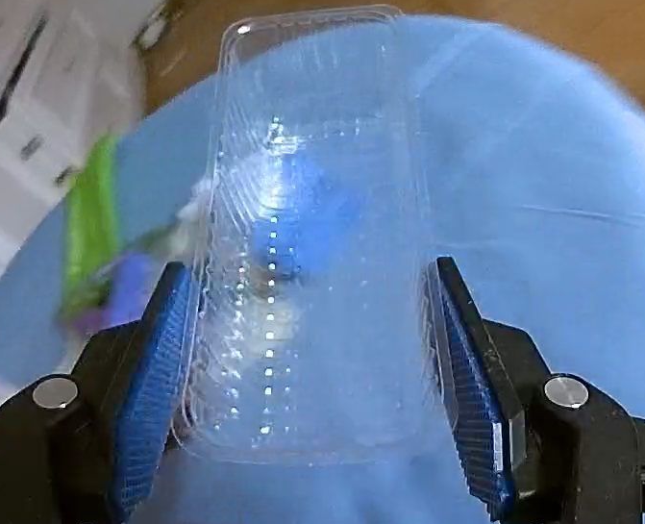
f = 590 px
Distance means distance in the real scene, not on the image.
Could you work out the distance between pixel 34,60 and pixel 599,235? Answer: 146 cm or so.
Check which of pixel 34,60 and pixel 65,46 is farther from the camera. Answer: My answer is pixel 65,46.
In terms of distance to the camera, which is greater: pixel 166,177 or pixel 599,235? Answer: Pixel 166,177 is further.
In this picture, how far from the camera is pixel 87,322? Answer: Its depth is about 33 cm.
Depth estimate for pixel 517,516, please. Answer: Pixel 517,516 sits about 7 cm away.
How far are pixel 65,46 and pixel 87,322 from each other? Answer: About 147 cm apart.
